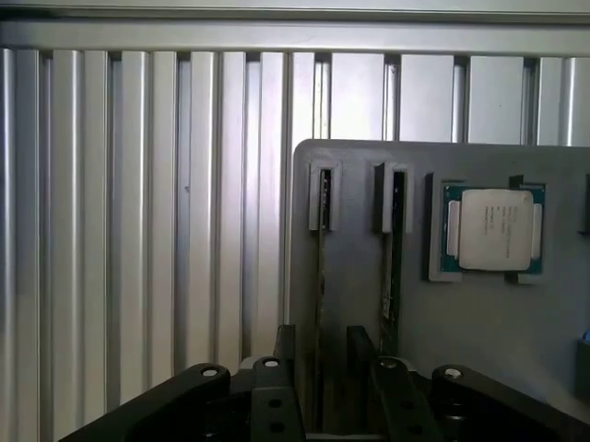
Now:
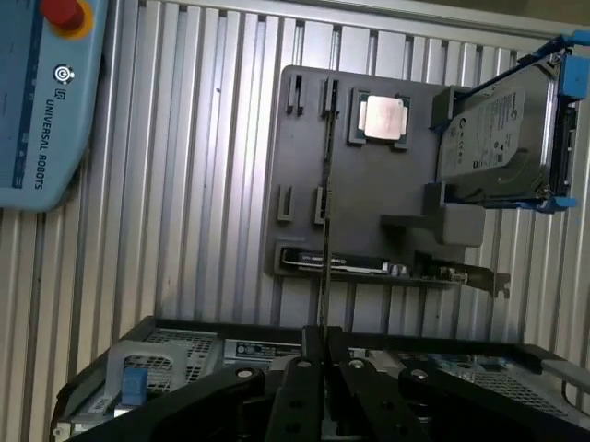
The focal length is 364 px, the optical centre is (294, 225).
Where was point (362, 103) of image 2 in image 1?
[452, 204]
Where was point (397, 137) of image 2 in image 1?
[525, 266]
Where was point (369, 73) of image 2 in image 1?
[456, 134]
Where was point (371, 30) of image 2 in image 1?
[457, 56]
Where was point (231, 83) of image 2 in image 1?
[207, 176]
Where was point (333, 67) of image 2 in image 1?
[388, 131]
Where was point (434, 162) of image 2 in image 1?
out of view
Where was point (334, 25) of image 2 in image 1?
[385, 54]
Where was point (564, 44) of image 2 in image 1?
out of view
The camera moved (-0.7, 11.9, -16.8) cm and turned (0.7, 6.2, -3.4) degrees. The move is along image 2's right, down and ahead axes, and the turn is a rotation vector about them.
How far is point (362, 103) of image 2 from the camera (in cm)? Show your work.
Match in image 1: (452, 204)
Lens distortion: small
Corrected for the turn = (452, 204) rotated by (-0.7, -6.2, 3.4) degrees = (408, 217)
Shift in y = 217 - 103 = 114 px
Pixels from centre = 217 - 225 = -8 px
Depth = (focal length * move down - pixels from centre * move ahead) / shift = (364 * 11.9 - (-8) * (-16.8)) / 114 = (4331.6 - 134.4) / 114 = 4197.2 / 114 = 36.8 cm
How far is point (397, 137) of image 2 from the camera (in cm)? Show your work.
Match in image 1: (525, 266)
Lens distortion: small
Corrected for the turn = (525, 266) rotated by (-0.7, -6.2, 3.4) degrees = (471, 280)
Shift in y = 280 - 137 = 143 px
Pixels from centre = 280 - 225 = 55 px
Depth = (focal length * move down - pixels from centre * move ahead) / shift = (364 * 11.9 - 55 * (-16.8)) / 143 = (4331.6 - (-924)) / 143 = 5255.6 / 143 = 36.8 cm
